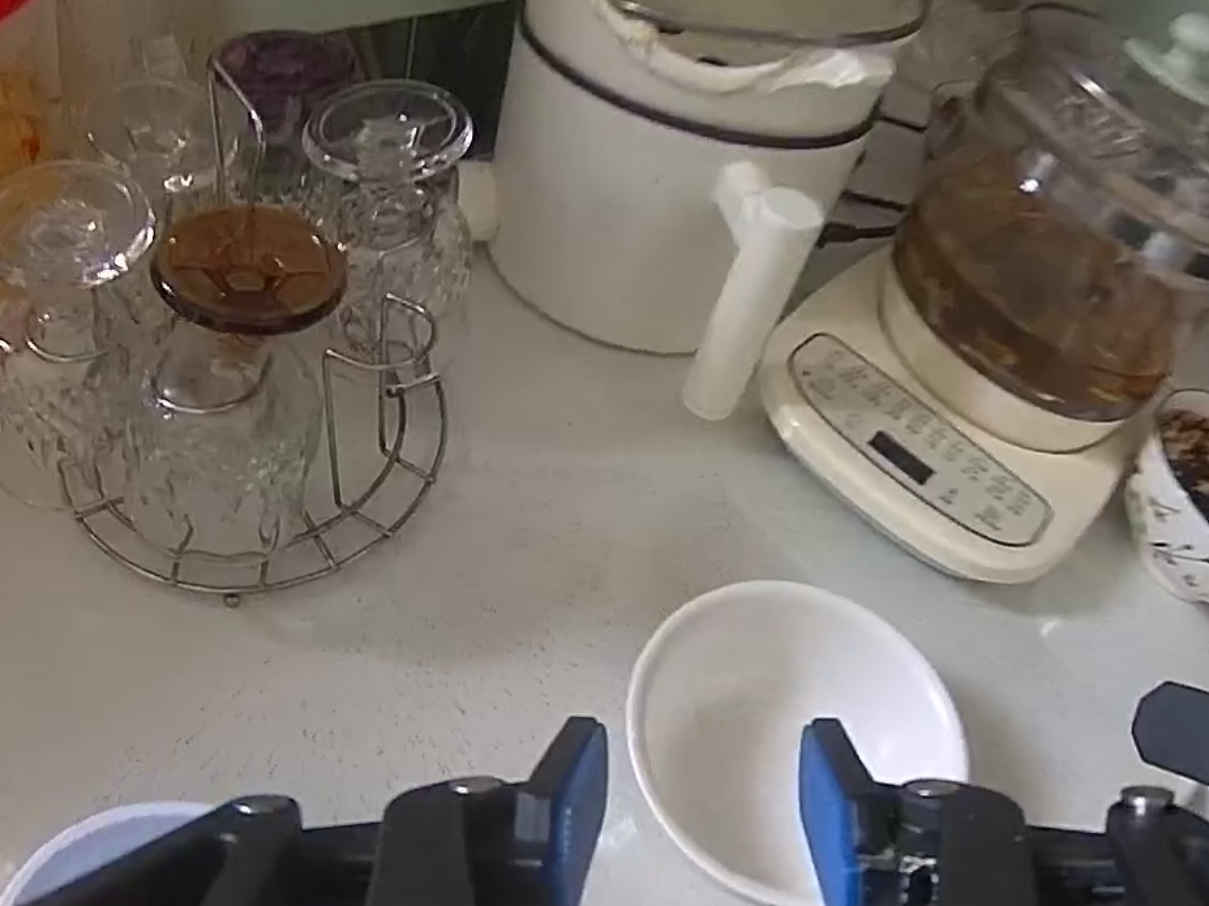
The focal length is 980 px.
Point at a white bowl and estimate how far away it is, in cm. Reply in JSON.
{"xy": [761, 658], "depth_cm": 36.2}
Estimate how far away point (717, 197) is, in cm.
38.4
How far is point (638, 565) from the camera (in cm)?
39.6
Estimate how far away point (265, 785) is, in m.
0.297
